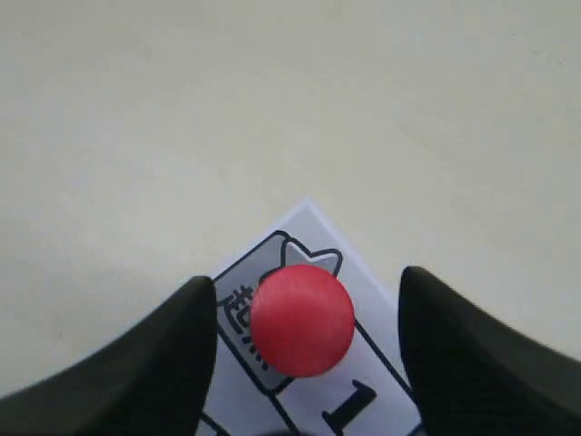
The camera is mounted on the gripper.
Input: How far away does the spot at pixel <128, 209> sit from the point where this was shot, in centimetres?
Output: Approx. 20.7 cm.
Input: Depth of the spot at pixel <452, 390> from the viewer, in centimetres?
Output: Approx. 8.4 cm.
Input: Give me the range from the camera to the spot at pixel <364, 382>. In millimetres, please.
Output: Approx. 188 mm.
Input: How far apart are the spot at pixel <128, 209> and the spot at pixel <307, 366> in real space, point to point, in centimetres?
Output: Approx. 11.5 cm.
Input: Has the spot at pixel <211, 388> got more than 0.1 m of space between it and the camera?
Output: Yes.
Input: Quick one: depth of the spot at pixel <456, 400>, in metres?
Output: Approx. 0.082 m.
